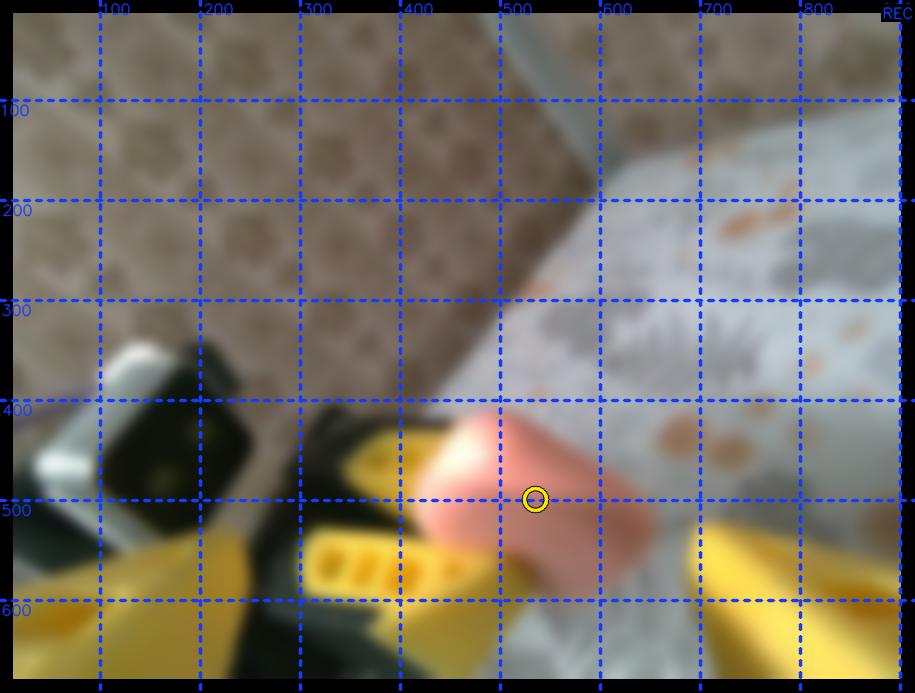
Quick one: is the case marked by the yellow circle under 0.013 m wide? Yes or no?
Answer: No.
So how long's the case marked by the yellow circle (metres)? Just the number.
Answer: 0.057
